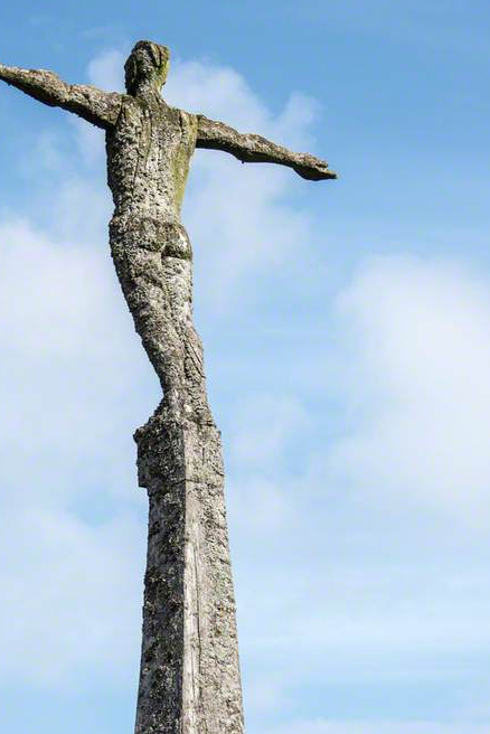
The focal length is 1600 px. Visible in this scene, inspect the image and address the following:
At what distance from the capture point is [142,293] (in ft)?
33.6

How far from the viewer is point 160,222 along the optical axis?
1055 centimetres

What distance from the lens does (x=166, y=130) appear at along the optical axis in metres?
11.0

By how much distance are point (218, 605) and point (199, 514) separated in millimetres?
571

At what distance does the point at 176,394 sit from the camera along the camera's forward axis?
32.1ft

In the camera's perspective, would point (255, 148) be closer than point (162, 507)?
No

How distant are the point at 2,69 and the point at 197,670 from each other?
4.28 m

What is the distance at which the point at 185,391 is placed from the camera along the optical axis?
984cm

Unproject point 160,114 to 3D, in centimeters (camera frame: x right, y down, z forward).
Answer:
(-58, -172, 1108)

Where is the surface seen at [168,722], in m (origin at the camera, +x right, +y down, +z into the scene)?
(-0.41, 1.92, 8.54)

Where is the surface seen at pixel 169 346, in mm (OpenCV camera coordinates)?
(-474, -130, 10048)

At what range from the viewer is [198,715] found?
8.53 meters

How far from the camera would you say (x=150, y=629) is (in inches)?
355

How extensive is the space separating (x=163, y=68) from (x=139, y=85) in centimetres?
24

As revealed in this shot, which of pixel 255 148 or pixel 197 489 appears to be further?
pixel 255 148

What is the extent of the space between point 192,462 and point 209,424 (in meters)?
0.36

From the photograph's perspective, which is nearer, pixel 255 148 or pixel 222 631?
pixel 222 631

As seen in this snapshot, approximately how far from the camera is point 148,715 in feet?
28.5

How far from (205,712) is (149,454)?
1.77 meters

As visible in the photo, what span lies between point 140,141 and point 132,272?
106cm

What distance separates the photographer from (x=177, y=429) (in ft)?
31.4
